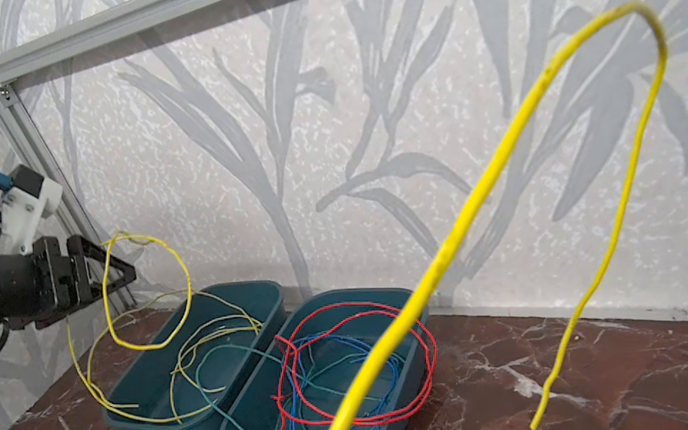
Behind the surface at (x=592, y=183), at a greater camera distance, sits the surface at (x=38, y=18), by 16.3 centimetres.
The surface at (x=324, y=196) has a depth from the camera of 67.2 centimetres.
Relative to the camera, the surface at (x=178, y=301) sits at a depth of 88.0 centimetres.
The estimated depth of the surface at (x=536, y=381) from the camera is 50.0 centimetres.
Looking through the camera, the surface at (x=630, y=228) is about 54.7 centimetres away.
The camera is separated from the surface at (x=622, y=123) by 51.1 centimetres.
